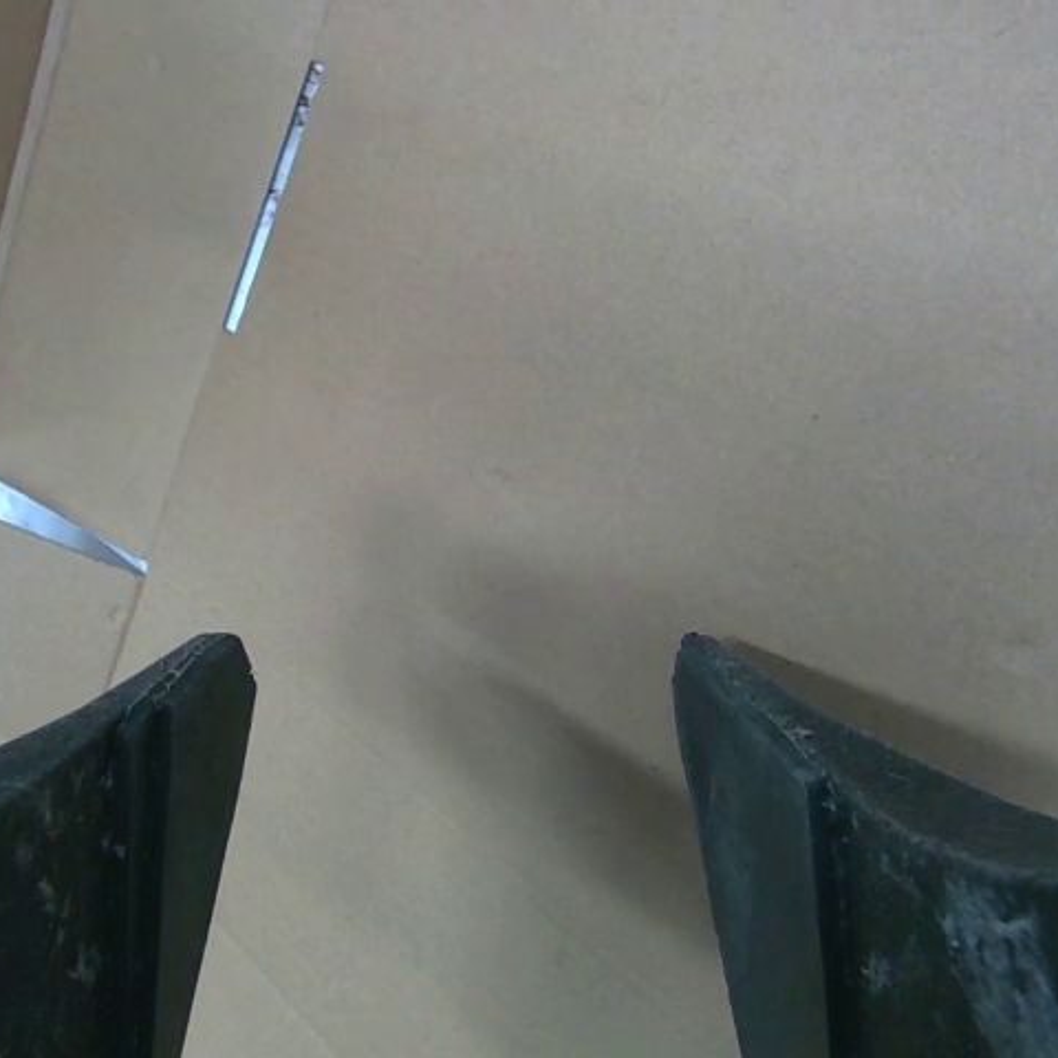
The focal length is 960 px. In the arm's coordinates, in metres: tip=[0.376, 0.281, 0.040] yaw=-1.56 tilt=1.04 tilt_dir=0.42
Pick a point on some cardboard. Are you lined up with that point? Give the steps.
Cardboard: pixel (3, 618)
Spot straight below the gripper: (540, 646)
Gap right in the picture: about -0.144 m
Gap up in the picture: about 0.004 m
Picture right, in the arm's axes = (cos(yaw), sin(yaw)) = (cos(-1.56), sin(-1.56)) = (0.011, -1.000)
Picture up, in the arm's axes = (-sin(yaw), cos(yaw)) = (1.000, 0.011)
Move = gap right * picture right + gap up * picture up = -0.144 * (0.011, -1.000) + 0.004 * (1.000, 0.011) = (0.002, 0.144) m
Target = tip + move = (0.376, 0.281) + (0.002, 0.144) = (0.378, 0.425) m
Distance to move = sqrt(0.002^2 + 0.144^2) = 0.144 m
Lined up (within 0.02 m)? 0.144 >= 0.02, so no
